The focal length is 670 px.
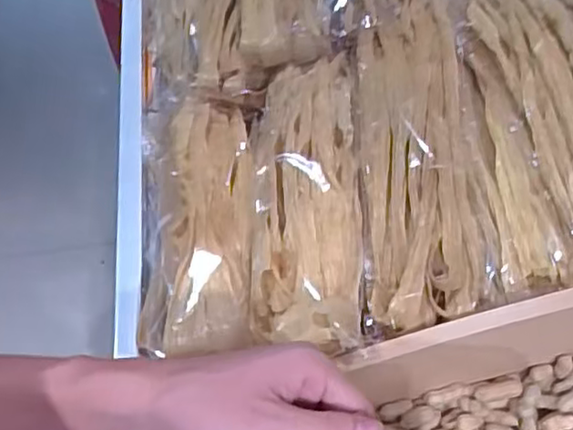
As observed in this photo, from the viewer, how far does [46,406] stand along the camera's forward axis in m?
0.347

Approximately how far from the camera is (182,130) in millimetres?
717

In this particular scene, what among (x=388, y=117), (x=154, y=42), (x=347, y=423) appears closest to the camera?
(x=347, y=423)

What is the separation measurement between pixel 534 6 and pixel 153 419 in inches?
22.08

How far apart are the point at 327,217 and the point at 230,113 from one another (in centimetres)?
22.8

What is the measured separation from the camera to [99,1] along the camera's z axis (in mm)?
1182

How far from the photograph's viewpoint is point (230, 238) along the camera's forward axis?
24.56 inches

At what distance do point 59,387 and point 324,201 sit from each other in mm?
305

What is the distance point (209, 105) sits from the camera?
0.744 metres

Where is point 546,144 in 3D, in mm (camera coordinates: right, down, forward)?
(228, -62, 576)

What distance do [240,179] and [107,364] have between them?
350mm

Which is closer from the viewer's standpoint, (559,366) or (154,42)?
(559,366)

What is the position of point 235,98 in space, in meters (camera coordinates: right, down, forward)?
(-0.057, -0.130, 0.753)

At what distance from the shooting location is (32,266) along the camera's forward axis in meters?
1.918

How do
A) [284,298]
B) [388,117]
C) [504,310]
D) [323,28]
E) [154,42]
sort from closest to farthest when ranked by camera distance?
[504,310] < [284,298] < [388,117] < [323,28] < [154,42]

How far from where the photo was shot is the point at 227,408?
32.3 cm

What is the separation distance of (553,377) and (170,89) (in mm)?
532

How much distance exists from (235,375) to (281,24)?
1.602 ft

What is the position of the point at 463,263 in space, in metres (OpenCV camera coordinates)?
(0.141, 0.039, 0.527)

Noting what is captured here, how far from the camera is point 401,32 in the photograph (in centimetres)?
67.6

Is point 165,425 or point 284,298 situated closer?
point 165,425

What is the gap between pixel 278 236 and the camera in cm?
55.1

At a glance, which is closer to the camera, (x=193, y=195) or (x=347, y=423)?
(x=347, y=423)
